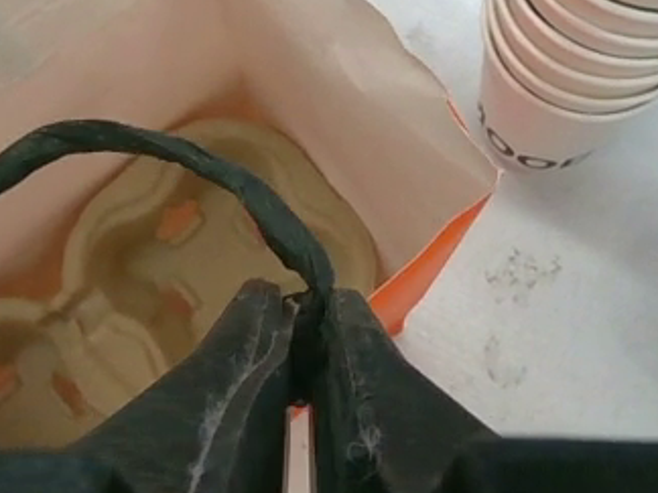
[request] Q: distance between pixel <287, 347> and pixel <608, 112>?
[A] 27.0 cm
[B] 15.2 cm
[reply] A
[request] How much distance separates the camera from pixel <271, 47>?
[A] 25.3 cm
[B] 41.7 cm
[reply] A
[request] Say the depth of pixel <608, 112>.
[A] 34.9 cm
[B] 20.7 cm
[reply] A
[request] Judging from the image, how far is pixel <271, 47> from pixel <161, 327>?
[A] 13.3 cm
[B] 6.3 cm
[C] 28.0 cm
[reply] A
